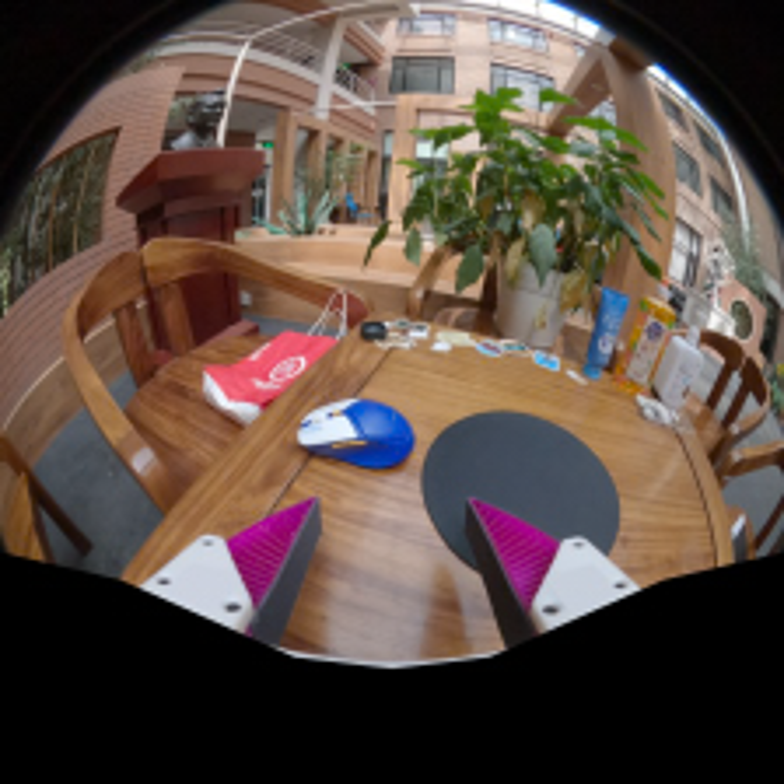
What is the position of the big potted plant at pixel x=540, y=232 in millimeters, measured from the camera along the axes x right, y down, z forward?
357, -381, 602

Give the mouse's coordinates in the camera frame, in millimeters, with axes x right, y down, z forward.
-23, 38, 260

